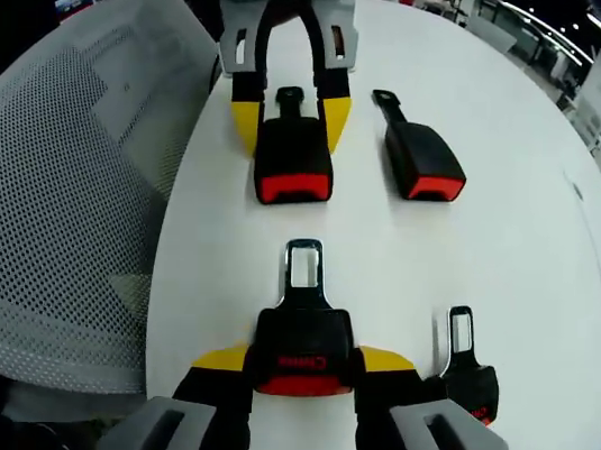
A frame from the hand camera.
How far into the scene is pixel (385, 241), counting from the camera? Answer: 16 cm
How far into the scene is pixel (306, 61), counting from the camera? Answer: 29 cm
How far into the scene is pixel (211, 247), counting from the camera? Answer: 16 cm
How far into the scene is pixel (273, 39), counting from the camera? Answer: 35 cm
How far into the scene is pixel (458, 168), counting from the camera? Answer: 15 cm
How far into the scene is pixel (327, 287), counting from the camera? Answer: 15 cm
